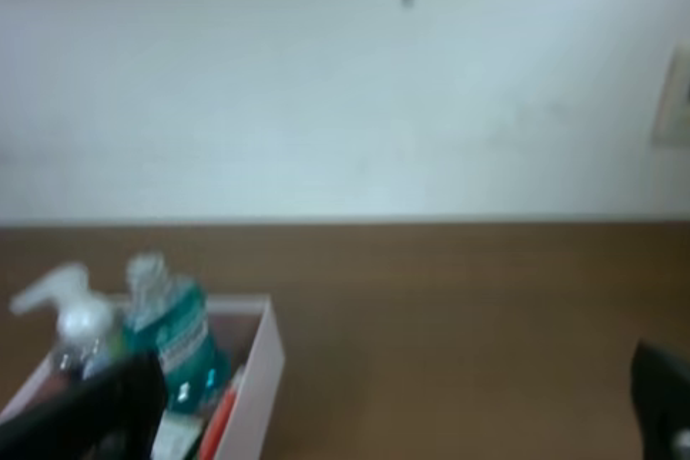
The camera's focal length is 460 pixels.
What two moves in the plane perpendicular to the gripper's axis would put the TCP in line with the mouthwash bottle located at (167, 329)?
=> Move 19.9 cm to the left and 20.5 cm down.
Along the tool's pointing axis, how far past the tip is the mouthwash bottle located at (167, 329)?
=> That'd be 25.6 cm.
